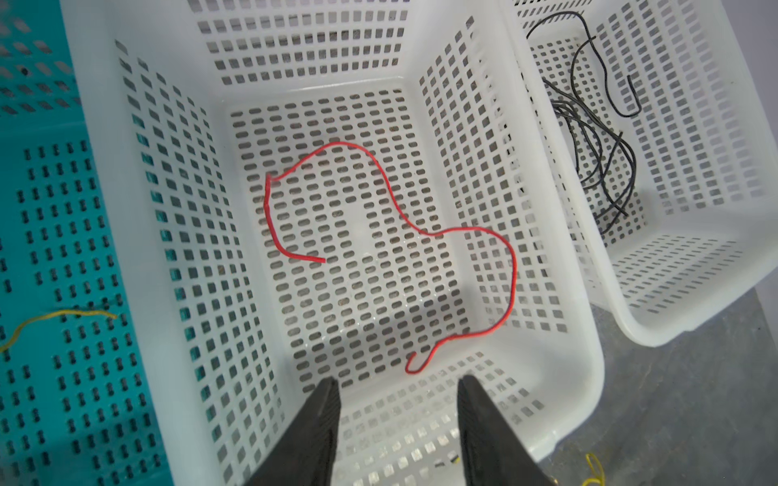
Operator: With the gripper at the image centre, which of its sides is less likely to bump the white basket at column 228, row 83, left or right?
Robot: right
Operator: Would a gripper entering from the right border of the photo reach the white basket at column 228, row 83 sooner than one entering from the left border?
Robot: no
